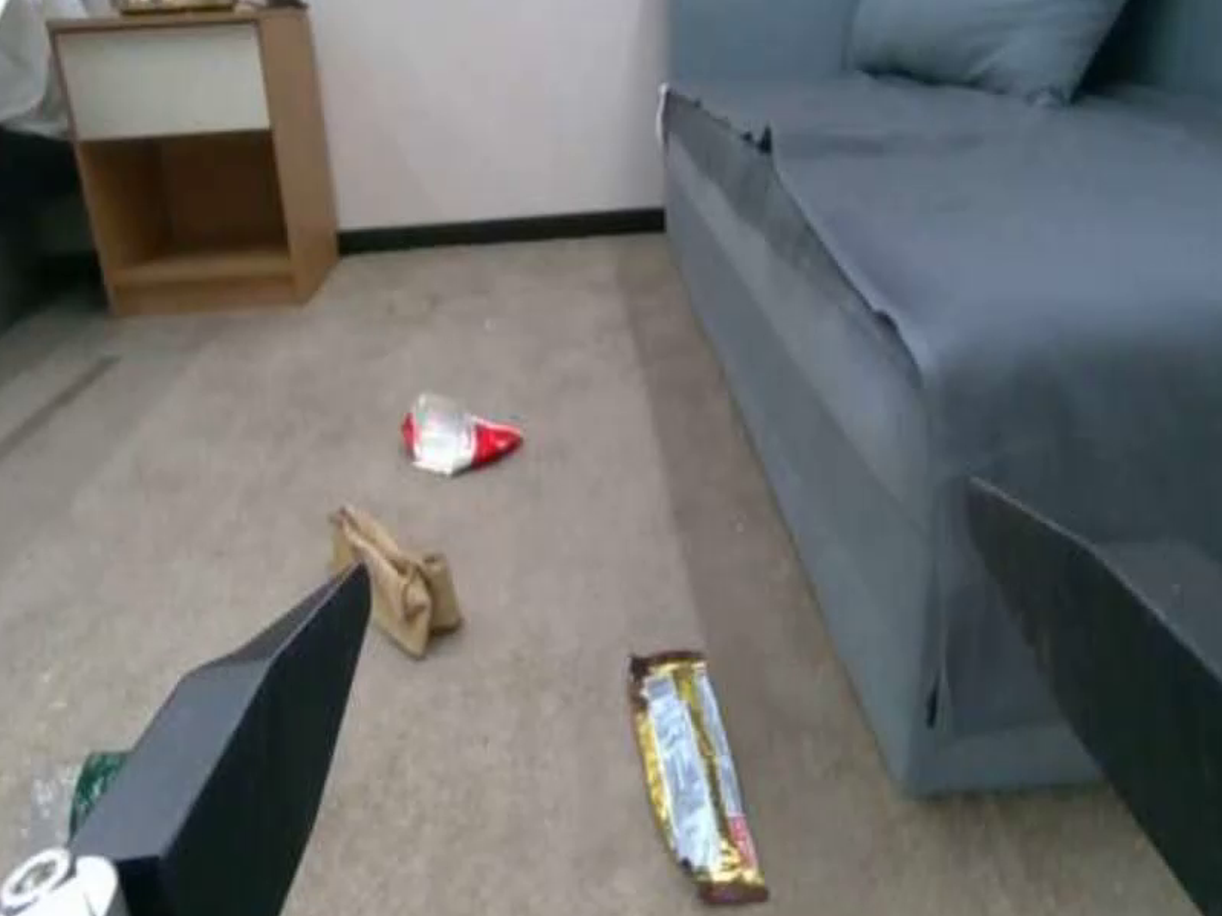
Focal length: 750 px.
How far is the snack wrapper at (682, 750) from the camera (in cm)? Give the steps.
Actual size ~ 19.3 cm
Edges: (658, 655), (723, 903)
Size in the image = sqrt((723 - 658)**2 + (903 - 655)**2) = 256 px
Depth = focal length * actual size / size in the image = 750 * 19.3 / 256 = 56.5 cm
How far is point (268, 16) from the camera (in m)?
1.421
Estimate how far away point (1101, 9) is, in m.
1.016
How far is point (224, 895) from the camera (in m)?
0.079
